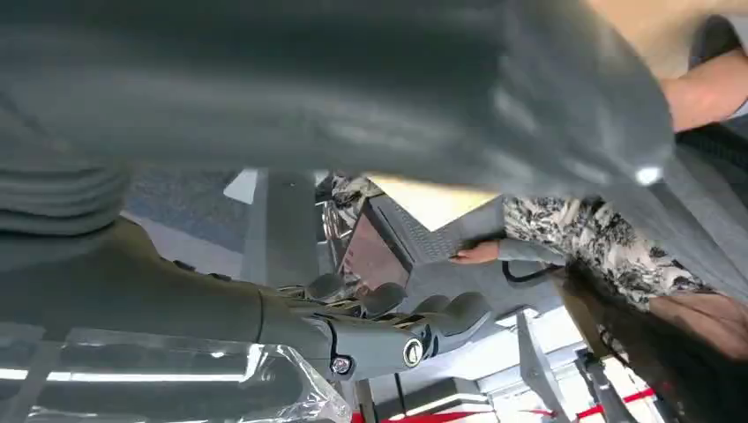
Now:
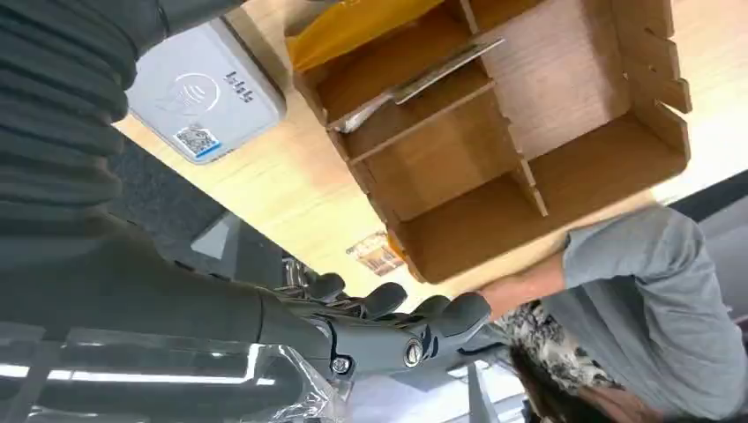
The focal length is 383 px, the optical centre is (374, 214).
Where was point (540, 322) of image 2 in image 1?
[604, 226]
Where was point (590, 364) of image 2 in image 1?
[670, 265]
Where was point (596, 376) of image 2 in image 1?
[677, 280]
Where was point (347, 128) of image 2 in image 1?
out of view
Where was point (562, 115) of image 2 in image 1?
out of view
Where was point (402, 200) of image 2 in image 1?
out of view
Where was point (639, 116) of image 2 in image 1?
out of view
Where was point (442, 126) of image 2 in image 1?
out of view
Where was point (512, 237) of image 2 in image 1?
out of view
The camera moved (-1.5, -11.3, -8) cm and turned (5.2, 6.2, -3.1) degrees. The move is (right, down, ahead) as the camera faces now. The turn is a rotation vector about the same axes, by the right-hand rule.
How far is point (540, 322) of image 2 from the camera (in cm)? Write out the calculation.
Same point in image 1: (604, 226)
Lens distortion: small
Corrected for the turn = (604, 226) rotated by (-5.2, -6.2, 3.1) degrees = (551, 270)
Disparity in y = 270 - 322 = -52 px
Pixels from centre = 270 - 214 = 56 px
Depth = (focal length * move down - pixels from centre * move ahead) / disparity = (383 * (-11.3) - 56 * (-8)) / (-52) = (-4327.9 - (-448)) / (-52) = -3879.9 / (-52) = 74.6 cm
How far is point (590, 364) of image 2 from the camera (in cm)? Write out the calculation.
Same point in image 1: (670, 265)
Lens distortion: small
Corrected for the turn = (670, 265) rotated by (-5.2, -6.2, 3.1) degrees = (609, 310)
Disparity in y = 310 - 364 = -54 px
Pixels from centre = 310 - 214 = 96 px
Depth = (focal length * move down - pixels from centre * move ahead) / disparity = (383 * (-11.3) - 96 * (-8)) / (-54) = (-4327.9 - (-768)) / (-54) = -3559.9 / (-54) = 65.9 cm
